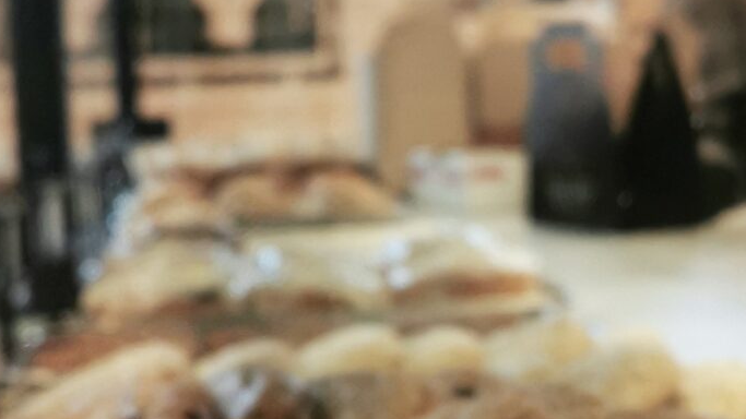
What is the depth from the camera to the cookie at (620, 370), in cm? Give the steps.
Edge pixels: (572, 375), (681, 375)
Physical span across the view ≈ 3.3 cm
Apparent span = 681 − 572 = 109 px
Focal length ≈ 1650 px
Depth = focal length × physical span / apparent span = 1650 × 3.3 / 109 = 50.0 cm
